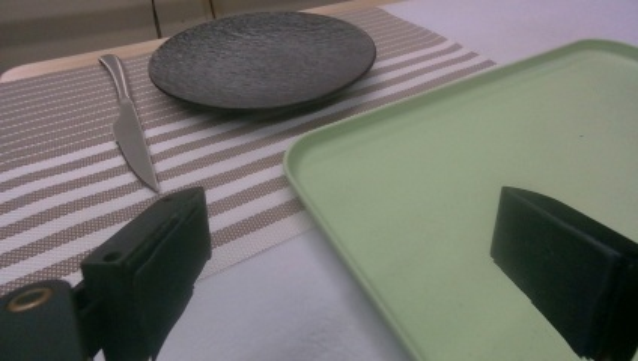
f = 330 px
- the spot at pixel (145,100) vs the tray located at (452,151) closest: the tray located at (452,151)
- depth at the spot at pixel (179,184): 0.215 m
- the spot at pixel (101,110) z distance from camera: 0.279 m
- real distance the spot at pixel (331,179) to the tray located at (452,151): 0.091 m
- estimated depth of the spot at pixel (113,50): 0.424 m
